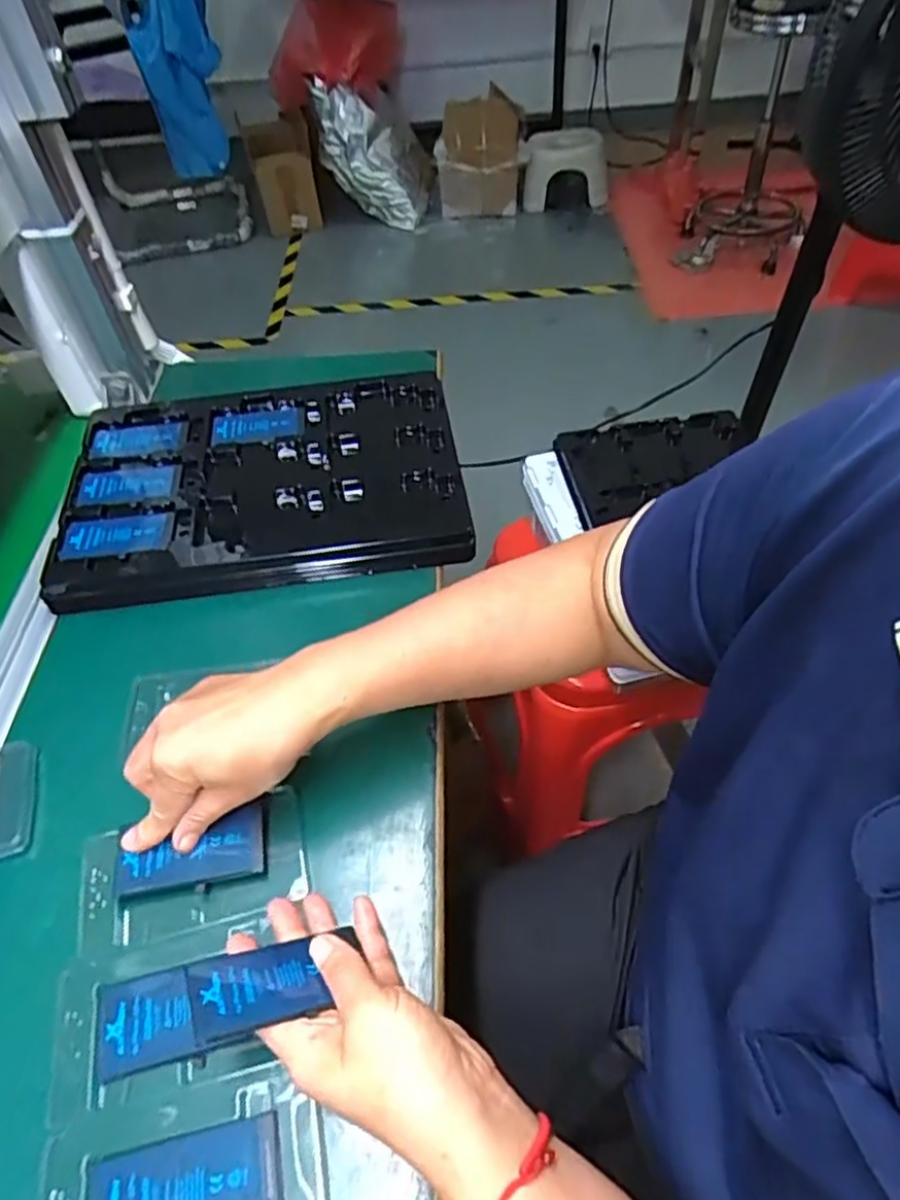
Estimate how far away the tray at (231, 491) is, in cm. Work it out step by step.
Opposite edges: (43, 567), (471, 512)
Physical span ≈ 37.5 cm
Span in the image = √((471 - 43)² + (567 - 512)²) = 432 px
Focal length ≈ 710 px
Distance = focal length × physical span / span in the image = 710 × 37.5 / 432 = 61.6 cm
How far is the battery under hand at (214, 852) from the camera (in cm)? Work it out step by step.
Opposite edges: (114, 870), (265, 836)
Physical span ≈ 9.1 cm
Span in the image = √((265 - 114)² + (870 - 836)²) = 155 px
Distance = focal length × physical span / span in the image = 710 × 9.1 / 155 = 41.7 cm
